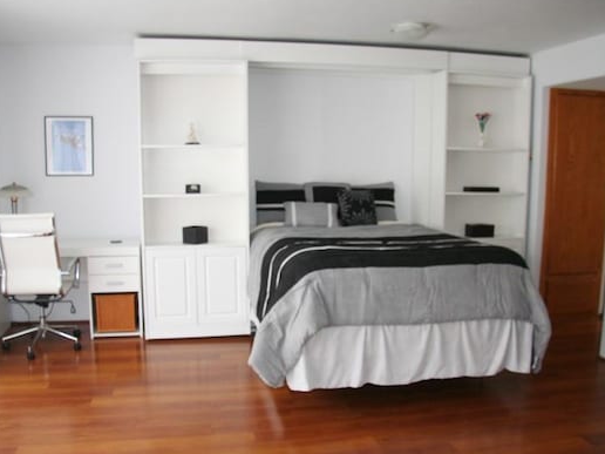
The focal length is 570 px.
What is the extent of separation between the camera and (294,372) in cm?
304

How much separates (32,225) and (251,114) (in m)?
2.01

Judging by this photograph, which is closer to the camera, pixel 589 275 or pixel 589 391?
pixel 589 391

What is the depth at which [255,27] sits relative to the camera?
13.5 feet

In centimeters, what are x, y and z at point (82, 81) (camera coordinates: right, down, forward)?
(-183, -121, 471)

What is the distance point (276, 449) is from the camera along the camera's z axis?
272 centimetres

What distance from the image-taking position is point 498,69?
16.1ft

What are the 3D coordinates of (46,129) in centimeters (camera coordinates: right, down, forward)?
(-214, -81, 471)

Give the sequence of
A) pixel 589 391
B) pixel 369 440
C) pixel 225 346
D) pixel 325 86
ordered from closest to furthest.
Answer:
1. pixel 369 440
2. pixel 589 391
3. pixel 225 346
4. pixel 325 86

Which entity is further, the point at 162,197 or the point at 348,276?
the point at 162,197

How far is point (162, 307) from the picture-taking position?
442 cm

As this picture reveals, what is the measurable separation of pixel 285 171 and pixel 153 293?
5.18 ft

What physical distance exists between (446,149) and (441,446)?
2.77 m

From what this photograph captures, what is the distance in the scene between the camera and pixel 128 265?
4413 millimetres

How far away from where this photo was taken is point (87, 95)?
186 inches

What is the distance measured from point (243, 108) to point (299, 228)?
104 centimetres

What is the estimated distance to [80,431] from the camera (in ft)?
9.47

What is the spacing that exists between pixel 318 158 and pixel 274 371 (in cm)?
254

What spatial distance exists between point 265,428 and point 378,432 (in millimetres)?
583

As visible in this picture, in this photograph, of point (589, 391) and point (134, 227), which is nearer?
point (589, 391)

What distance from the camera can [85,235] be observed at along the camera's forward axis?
4.84 meters

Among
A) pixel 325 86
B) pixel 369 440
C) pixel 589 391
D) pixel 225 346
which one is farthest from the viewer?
pixel 325 86

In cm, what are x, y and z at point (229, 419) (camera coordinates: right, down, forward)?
(-39, 103, 303)
